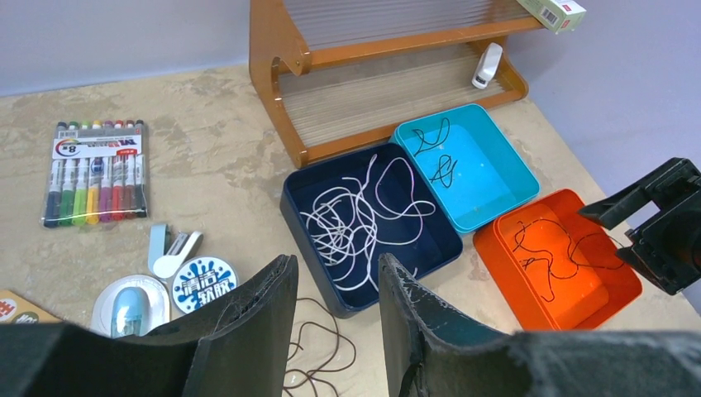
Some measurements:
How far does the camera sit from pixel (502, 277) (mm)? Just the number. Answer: 501
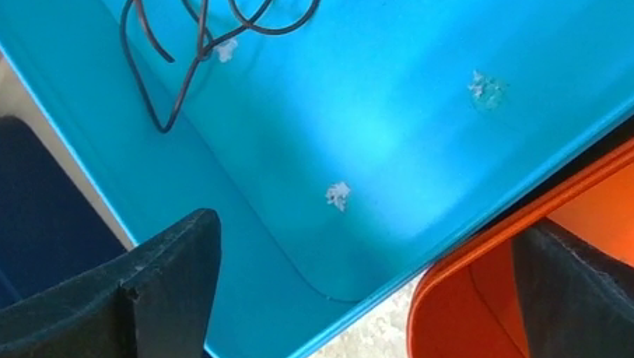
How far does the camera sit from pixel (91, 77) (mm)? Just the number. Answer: 220
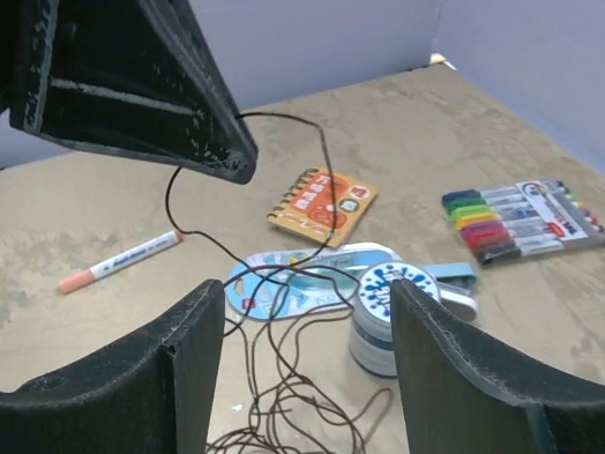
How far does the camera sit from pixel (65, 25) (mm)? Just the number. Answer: 157
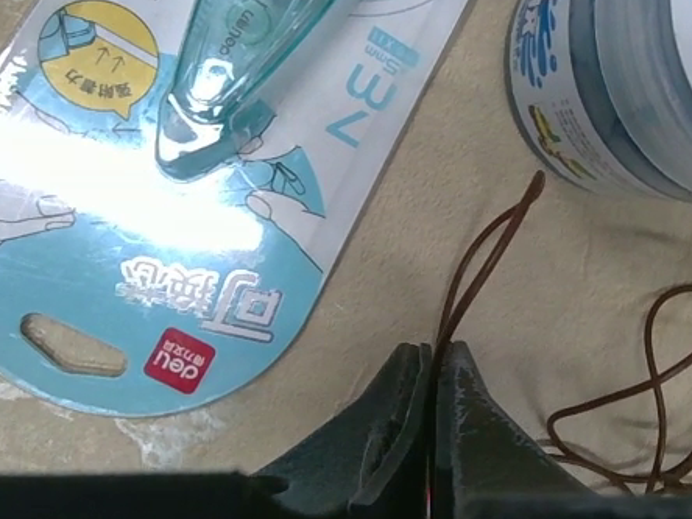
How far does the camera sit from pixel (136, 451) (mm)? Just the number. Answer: 163
